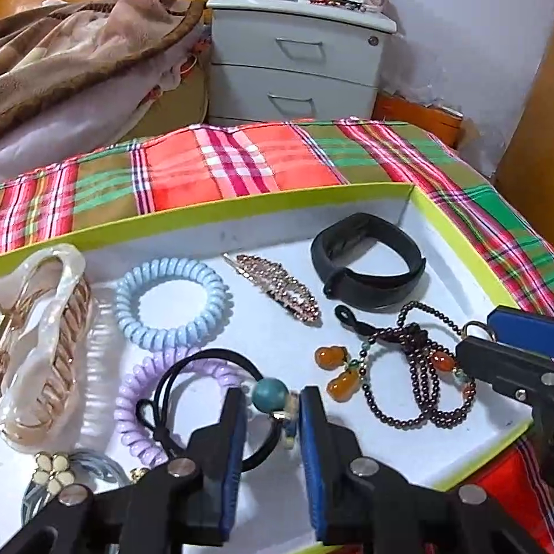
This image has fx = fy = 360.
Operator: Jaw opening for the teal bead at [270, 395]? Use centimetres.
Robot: ~1.3cm
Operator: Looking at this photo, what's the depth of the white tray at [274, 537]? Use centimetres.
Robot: ~11.2cm
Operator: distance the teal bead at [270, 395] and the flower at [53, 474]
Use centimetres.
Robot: ~8.8cm
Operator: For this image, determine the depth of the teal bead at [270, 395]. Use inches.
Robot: ~5.1in
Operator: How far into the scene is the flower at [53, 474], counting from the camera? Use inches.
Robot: ~4.1in
